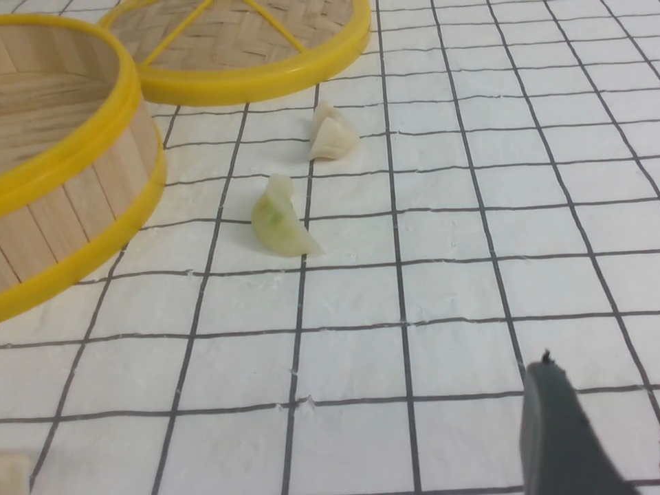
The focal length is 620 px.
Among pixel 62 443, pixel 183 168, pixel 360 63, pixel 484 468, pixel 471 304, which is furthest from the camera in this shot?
pixel 360 63

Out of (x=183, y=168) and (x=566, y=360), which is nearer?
(x=566, y=360)

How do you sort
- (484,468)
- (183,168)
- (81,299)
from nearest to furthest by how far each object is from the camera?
(484,468) → (81,299) → (183,168)

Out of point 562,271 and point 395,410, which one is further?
point 562,271

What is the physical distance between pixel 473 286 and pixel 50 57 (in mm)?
323

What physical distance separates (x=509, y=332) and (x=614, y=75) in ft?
0.836

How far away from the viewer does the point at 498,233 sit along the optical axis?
12.63 inches

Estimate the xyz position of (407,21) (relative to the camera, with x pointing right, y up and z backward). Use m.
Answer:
(0.066, 0.191, -0.529)

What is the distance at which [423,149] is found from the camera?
385 millimetres

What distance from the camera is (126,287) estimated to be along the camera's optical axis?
0.319m

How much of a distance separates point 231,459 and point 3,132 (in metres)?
0.267

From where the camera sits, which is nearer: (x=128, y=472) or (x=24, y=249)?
(x=128, y=472)

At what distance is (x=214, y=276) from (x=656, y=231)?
0.226 meters

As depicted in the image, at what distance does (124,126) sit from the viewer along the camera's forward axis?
1.090 ft

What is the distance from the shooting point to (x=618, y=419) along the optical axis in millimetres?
234

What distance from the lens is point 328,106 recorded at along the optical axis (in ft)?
1.325

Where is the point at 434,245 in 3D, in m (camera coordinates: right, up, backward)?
(0.054, 0.001, -0.319)

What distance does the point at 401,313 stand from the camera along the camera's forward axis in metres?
0.287

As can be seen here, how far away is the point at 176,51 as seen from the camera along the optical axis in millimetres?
467

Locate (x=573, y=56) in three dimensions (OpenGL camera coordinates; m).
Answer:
(0.181, 0.143, -0.459)

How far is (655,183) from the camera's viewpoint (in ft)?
1.109

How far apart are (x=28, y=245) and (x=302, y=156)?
0.536ft
